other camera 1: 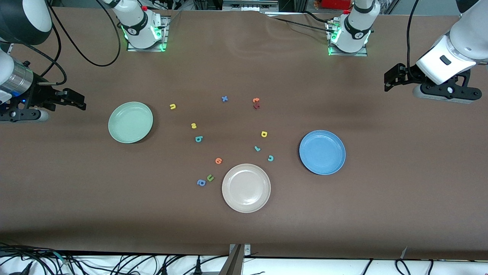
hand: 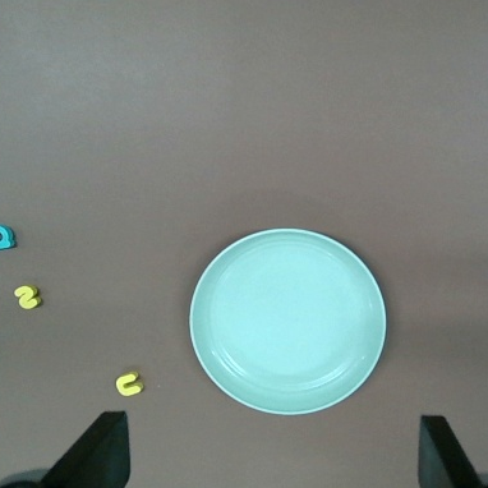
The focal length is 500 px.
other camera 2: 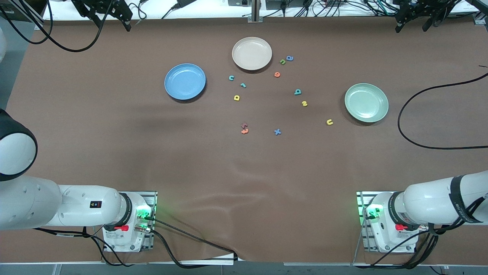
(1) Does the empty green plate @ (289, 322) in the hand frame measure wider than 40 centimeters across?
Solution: Nope.
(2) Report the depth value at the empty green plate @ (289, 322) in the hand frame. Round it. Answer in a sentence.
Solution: The depth is 52 centimeters.
